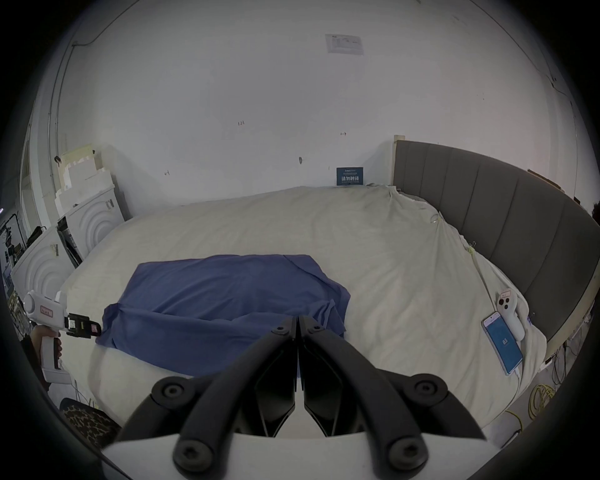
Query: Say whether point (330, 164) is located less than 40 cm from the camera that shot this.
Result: No
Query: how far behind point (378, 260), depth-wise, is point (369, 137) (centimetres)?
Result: 51.0
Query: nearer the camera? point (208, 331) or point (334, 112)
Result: point (208, 331)
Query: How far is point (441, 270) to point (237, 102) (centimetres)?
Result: 124.8
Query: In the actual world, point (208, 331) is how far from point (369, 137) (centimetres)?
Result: 120.5
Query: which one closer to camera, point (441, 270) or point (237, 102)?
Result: point (441, 270)
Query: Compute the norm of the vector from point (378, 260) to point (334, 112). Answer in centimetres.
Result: 92.1
